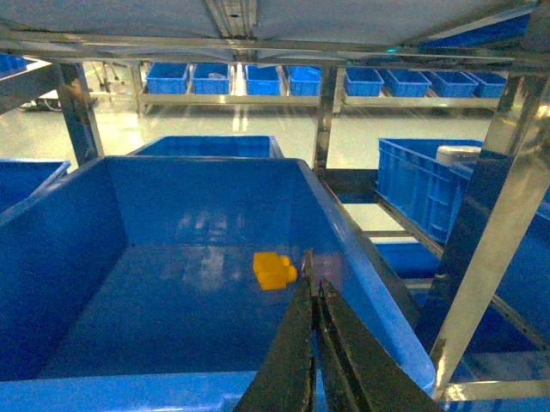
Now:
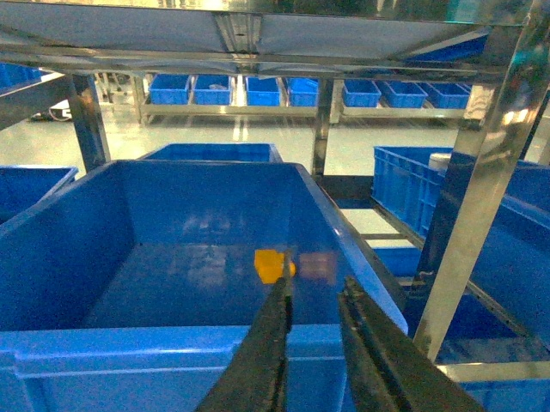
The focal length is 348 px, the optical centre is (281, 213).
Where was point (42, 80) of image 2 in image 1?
[27, 69]
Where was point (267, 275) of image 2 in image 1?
[267, 280]
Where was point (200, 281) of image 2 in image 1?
[195, 286]
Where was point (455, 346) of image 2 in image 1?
[473, 363]
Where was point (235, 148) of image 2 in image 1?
[233, 141]
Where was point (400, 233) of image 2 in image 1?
[406, 230]
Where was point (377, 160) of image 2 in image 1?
[382, 152]
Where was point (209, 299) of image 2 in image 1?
[204, 308]
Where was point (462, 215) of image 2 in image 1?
[491, 225]
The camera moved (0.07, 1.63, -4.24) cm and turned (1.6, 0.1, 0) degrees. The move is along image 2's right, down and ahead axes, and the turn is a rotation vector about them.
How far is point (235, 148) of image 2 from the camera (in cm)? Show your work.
Match in image 1: (233, 141)
Lens distortion: small
Without the rotation = (233, 141) rotated by (-1.6, -0.1, 0) degrees = (233, 151)
Shift in y = 151 - 148 = 3 px, too small to triangulate
Estimated depth ≈ 108.0 cm
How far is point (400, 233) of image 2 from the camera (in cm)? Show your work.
Match in image 1: (406, 230)
Lens distortion: small
Without the rotation = (406, 230) rotated by (-1.6, -0.1, 0) degrees = (406, 240)
Shift in y = 240 - 233 = 7 px, too small to triangulate
Estimated depth ≈ 94.8 cm
